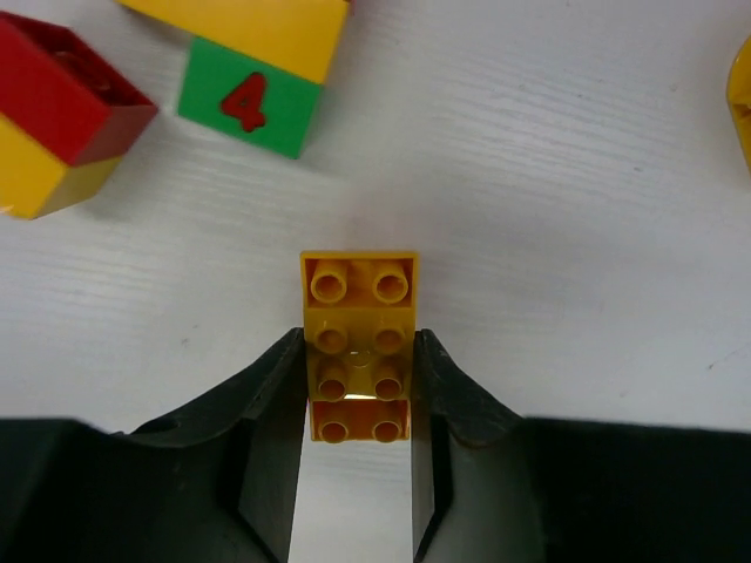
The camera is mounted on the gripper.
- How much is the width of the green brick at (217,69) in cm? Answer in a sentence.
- That'd be about 1.8 centimetres.
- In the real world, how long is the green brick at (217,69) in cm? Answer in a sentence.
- That's around 3.0 centimetres.
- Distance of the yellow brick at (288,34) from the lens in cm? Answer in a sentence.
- It's 10.2 centimetres away.
